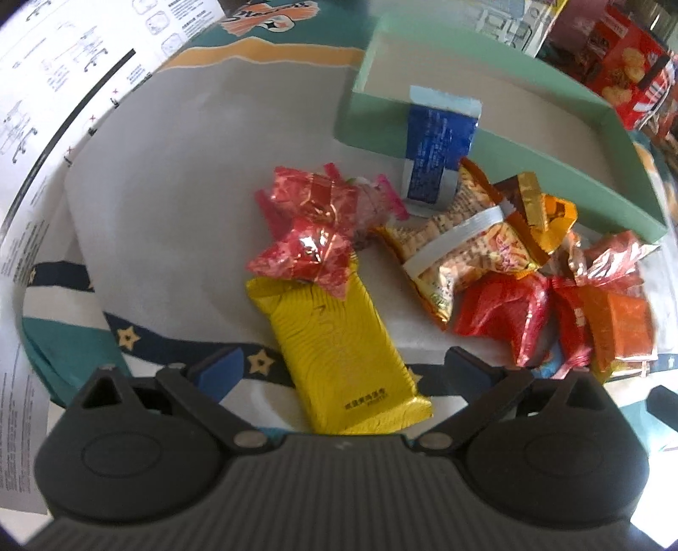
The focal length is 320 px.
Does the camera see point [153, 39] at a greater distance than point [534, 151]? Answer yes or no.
yes

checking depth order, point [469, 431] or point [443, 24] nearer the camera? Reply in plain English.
Point [469, 431], I think.

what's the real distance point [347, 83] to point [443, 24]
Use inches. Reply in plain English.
7.0 in

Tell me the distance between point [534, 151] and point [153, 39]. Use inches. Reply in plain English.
They're about 18.6 in apart.

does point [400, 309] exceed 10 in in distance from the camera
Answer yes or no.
no

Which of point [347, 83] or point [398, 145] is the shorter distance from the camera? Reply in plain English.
Point [398, 145] sits closer.

